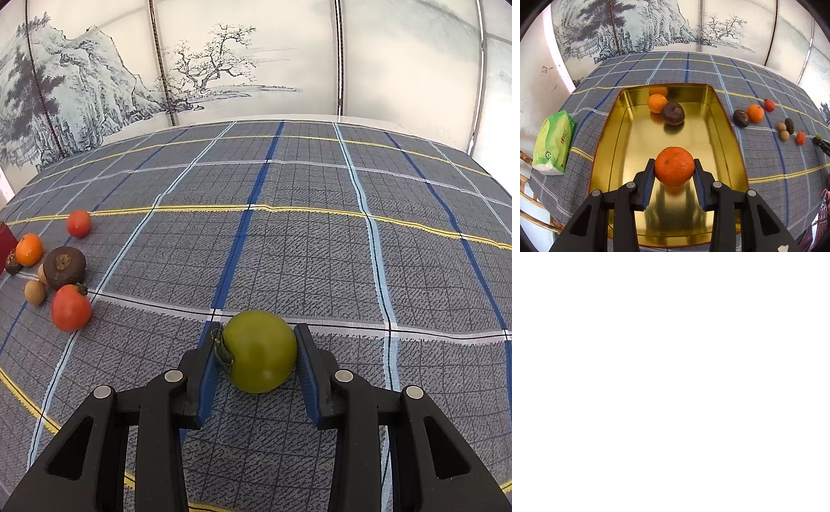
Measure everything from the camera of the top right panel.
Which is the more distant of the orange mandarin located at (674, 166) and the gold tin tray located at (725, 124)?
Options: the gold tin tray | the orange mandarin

the gold tin tray

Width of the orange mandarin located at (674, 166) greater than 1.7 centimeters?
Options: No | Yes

Yes

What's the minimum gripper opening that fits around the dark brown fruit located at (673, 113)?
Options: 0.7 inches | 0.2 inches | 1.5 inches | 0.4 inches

1.5 inches

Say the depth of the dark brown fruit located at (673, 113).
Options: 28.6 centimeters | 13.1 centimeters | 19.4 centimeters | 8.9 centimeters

19.4 centimeters

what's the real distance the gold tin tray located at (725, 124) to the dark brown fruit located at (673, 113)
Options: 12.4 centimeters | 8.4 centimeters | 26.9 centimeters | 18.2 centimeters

8.4 centimeters

